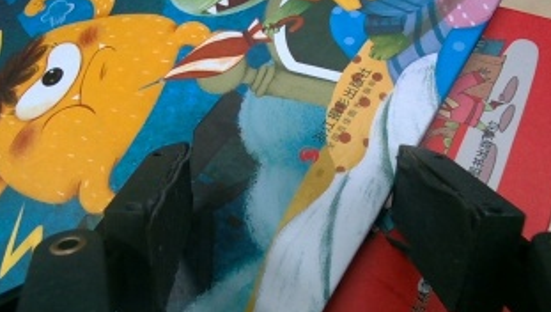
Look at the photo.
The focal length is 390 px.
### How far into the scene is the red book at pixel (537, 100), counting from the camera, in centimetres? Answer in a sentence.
The red book at pixel (537, 100) is at a depth of 12.1 centimetres.

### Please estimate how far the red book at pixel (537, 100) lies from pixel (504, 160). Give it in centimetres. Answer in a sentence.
The direct distance between the red book at pixel (537, 100) and pixel (504, 160) works out to 2.5 centimetres.

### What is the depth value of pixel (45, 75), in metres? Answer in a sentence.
Measured from the camera, pixel (45, 75) is 0.135 metres away.

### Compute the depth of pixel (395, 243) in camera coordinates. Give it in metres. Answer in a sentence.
Measured from the camera, pixel (395, 243) is 0.090 metres away.

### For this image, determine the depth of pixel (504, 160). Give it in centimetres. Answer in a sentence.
The camera sees pixel (504, 160) at a depth of 11.4 centimetres.

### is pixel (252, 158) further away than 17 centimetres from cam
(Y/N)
N

